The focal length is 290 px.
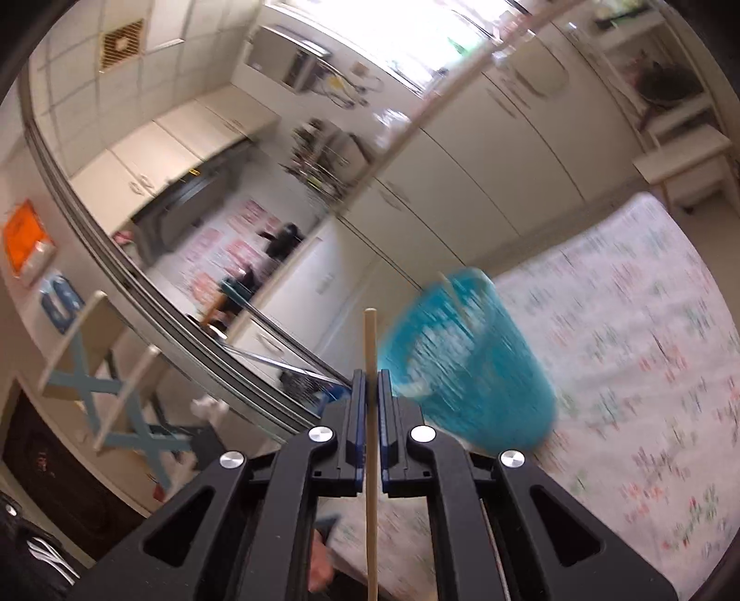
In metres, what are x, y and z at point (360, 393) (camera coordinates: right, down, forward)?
(-0.004, 0.031, 0.102)

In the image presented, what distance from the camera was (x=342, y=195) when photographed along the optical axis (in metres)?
1.94

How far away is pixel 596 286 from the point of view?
10.85 inches

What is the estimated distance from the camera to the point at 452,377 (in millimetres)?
178

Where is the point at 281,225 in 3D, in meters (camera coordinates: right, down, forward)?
(-0.675, -0.626, 1.987)

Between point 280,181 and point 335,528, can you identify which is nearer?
point 335,528

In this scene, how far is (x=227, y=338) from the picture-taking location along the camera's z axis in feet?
3.62

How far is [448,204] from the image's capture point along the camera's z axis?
4.063 ft

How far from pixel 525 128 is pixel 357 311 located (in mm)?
1177

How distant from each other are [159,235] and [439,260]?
5.476 feet

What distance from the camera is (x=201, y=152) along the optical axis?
133.8 centimetres

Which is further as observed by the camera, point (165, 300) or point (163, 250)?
point (163, 250)

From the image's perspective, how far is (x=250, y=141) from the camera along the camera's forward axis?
1.48 meters

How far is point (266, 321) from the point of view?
0.67 meters

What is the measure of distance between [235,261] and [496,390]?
1889mm

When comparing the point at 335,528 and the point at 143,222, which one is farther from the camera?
the point at 143,222

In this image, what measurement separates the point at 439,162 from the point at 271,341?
107.8cm
